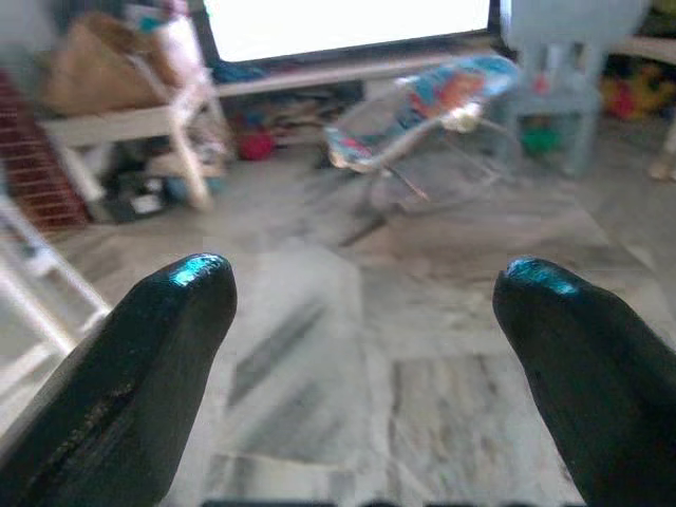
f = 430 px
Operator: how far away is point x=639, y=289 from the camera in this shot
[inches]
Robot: roughly 40.4 inches
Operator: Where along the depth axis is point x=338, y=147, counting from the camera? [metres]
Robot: roughly 1.385 metres
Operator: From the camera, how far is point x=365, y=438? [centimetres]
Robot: roughly 83.6 centimetres
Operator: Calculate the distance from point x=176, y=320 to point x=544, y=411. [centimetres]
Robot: roughly 7.2 centimetres
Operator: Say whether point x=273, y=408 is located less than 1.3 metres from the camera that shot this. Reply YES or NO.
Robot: YES
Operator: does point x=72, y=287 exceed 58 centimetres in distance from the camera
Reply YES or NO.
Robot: YES
